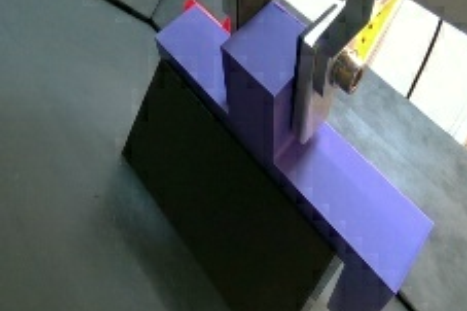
Planning a pinch grasp on the dark fixture @ column 206, row 242: how wide is it in centimeters?
5.0
